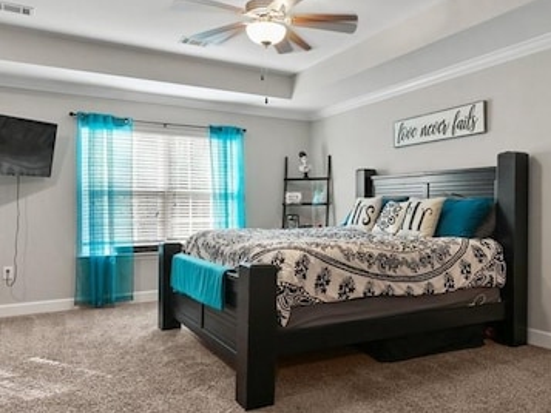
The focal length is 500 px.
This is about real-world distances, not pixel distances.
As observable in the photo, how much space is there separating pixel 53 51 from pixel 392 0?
2993mm

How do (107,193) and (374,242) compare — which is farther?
(107,193)

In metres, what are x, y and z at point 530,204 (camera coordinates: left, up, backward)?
(-1.98, 0.02, -3.68)

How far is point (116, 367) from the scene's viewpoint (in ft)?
11.3

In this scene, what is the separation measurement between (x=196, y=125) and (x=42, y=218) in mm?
1910

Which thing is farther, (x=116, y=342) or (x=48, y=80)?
(x=48, y=80)

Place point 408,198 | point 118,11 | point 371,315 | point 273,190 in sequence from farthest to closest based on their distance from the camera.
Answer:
point 273,190 → point 408,198 → point 118,11 → point 371,315

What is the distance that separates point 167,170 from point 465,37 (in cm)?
362

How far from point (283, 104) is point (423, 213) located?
8.65 ft

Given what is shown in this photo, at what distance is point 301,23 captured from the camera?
10.4 feet

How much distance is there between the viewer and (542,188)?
360 centimetres

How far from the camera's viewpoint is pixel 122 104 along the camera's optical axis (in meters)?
5.71

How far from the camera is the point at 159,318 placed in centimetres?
446

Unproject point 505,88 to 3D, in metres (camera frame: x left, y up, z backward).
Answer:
(-1.90, 0.97, -3.92)

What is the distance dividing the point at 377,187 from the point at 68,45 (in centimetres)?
324

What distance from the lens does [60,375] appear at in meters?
3.32

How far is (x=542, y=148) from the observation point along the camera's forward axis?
361 cm

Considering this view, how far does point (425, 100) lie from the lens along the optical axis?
15.7 ft

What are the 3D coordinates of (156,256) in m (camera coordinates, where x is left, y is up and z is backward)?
(1.31, -0.56, -5.86)

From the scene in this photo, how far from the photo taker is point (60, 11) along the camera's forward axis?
401 centimetres

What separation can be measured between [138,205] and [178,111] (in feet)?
3.89

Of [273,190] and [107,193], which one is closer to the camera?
[107,193]

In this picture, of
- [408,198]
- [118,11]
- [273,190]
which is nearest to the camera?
[118,11]
